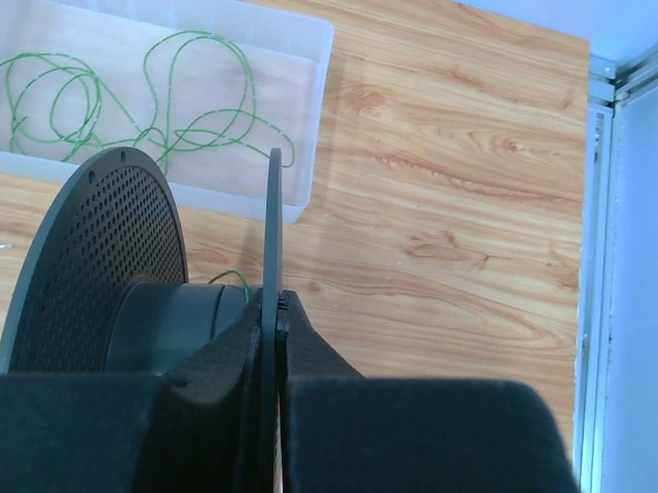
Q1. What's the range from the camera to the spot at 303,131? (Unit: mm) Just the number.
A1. 417

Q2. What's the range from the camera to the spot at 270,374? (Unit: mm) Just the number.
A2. 94

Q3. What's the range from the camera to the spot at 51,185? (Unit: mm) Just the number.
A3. 357

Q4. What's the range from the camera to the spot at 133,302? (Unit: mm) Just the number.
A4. 165

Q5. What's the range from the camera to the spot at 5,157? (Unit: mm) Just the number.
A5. 309

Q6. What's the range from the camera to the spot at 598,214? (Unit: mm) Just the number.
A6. 505

